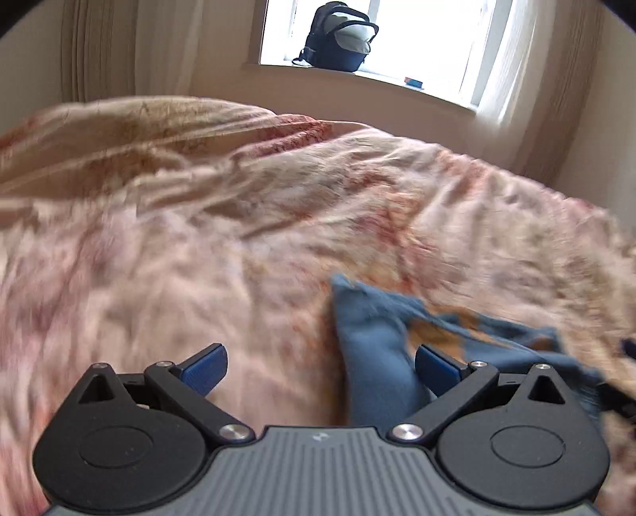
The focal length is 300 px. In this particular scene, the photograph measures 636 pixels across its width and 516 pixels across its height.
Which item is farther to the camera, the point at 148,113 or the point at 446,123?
the point at 446,123

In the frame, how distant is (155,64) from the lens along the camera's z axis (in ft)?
3.58

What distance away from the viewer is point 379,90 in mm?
1392

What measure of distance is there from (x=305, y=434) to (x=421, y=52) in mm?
2274

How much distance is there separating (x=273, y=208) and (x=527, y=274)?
0.28 meters

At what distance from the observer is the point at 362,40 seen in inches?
49.56

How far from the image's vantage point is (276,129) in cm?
36.9

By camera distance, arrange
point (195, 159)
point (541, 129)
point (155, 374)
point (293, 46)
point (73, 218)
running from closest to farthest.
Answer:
point (155, 374), point (73, 218), point (195, 159), point (541, 129), point (293, 46)

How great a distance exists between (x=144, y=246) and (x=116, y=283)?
44mm

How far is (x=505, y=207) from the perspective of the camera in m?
0.37

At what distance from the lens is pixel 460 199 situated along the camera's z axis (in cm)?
35.0

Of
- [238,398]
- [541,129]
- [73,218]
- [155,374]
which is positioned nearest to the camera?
[155,374]

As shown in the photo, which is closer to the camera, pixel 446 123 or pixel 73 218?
pixel 73 218

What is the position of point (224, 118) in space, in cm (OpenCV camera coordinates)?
(-13.8, -22.2, 36.8)

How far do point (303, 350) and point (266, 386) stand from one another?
3.4 centimetres

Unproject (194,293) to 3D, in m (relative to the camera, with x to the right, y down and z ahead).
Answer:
(-0.091, 0.014, 0.199)

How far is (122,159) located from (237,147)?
14.8cm

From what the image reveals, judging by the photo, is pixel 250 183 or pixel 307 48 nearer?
pixel 250 183

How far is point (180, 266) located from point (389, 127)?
64.22 inches

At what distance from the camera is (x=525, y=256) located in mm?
299

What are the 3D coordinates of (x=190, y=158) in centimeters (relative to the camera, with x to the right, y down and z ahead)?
(-15.9, -14.1, 31.9)

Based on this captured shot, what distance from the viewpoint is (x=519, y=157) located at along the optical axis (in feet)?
4.36

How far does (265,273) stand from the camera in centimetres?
22.6
